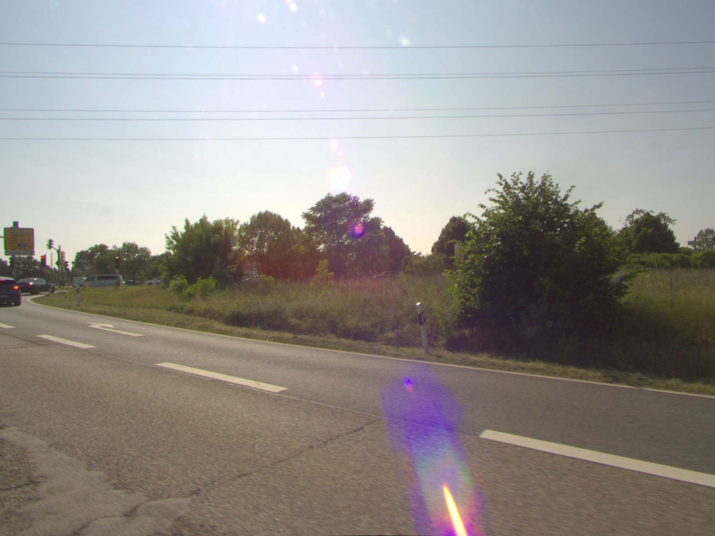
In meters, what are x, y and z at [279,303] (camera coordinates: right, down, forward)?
(-2.68, 1.20, 15.35)

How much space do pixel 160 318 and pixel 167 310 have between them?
2.99 m

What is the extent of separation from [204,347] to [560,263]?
8024 millimetres

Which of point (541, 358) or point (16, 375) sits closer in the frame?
point (16, 375)

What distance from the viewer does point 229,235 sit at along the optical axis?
44.6m

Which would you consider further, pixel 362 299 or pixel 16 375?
pixel 362 299

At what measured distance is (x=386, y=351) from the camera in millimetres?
9292

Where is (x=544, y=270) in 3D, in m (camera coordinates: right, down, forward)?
(4.30, 0.05, 9.88)

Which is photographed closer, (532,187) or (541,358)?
(541,358)

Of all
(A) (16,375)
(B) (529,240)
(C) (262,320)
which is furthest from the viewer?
(C) (262,320)

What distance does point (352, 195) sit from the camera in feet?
157

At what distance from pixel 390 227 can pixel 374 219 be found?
31.1m

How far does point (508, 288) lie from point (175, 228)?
135 feet

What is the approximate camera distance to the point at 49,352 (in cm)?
899

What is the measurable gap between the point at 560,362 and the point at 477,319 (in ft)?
8.45

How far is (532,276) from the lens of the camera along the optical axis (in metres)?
10.2

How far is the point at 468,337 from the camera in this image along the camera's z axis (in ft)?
35.2

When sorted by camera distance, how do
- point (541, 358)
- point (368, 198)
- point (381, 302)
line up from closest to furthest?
point (541, 358) < point (381, 302) < point (368, 198)

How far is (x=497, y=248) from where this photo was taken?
10.3 meters

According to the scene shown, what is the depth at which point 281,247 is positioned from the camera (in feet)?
158

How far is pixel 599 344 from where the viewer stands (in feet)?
30.1

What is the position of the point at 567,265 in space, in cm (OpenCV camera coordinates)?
(472, -5, 968)

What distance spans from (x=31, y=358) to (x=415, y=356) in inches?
283
